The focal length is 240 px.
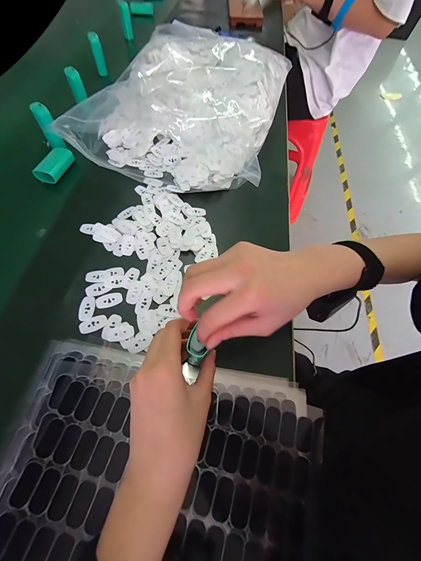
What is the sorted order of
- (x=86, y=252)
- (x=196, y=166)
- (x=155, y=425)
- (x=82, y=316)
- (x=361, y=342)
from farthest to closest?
(x=361, y=342) → (x=196, y=166) → (x=86, y=252) → (x=82, y=316) → (x=155, y=425)

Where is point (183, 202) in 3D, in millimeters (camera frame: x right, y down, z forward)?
(-43, -123, 383)

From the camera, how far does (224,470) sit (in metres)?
0.23

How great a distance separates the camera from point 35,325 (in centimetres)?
27.6

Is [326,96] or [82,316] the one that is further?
[326,96]

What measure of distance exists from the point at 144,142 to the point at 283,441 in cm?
47.3

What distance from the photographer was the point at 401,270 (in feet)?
0.99

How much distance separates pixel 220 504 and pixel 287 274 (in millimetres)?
211

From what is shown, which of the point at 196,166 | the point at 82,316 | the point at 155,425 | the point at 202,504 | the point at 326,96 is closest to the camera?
the point at 155,425

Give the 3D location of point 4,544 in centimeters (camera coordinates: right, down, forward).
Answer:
(-16.1, 20.7, 19.0)

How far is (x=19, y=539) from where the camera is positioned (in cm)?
19.2

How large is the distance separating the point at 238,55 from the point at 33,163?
429 mm

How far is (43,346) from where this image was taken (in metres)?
0.27

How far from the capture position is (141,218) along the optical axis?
1.171 ft

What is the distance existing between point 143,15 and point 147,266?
2.841 ft

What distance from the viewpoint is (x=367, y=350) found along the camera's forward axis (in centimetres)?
100.5

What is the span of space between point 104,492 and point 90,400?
0.08 meters

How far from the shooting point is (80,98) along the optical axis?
0.47 metres

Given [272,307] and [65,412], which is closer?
[272,307]

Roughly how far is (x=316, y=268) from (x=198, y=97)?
385 millimetres

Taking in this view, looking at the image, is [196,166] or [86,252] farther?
[196,166]

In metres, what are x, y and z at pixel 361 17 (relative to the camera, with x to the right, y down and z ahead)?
(0.427, -0.741, 0.685)

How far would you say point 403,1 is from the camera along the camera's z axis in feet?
1.95
